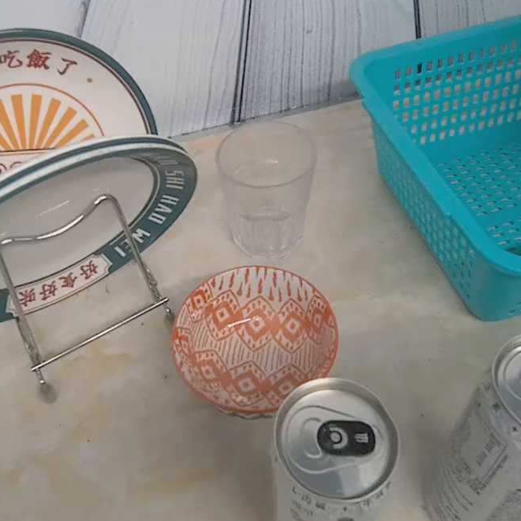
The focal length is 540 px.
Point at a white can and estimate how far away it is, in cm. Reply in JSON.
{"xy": [335, 432], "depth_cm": 23.3}
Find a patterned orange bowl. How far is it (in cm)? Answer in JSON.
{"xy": [255, 329], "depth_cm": 41.8}
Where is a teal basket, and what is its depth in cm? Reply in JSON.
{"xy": [479, 99], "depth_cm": 51.7}
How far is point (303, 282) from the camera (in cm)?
39.4
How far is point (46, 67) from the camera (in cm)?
35.0
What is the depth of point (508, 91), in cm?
51.7
